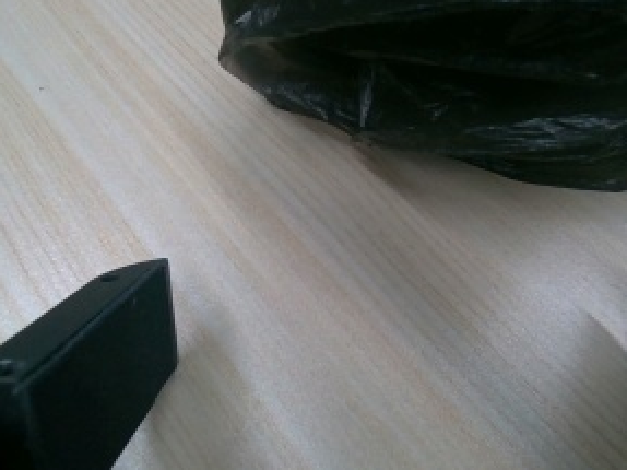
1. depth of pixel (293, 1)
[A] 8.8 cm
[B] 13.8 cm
A
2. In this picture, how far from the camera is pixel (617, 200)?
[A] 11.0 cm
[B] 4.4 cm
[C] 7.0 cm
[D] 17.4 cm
A
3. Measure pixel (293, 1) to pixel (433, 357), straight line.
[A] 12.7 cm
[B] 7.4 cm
B
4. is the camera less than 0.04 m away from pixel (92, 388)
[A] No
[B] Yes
A
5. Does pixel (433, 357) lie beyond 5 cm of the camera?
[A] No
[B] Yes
B
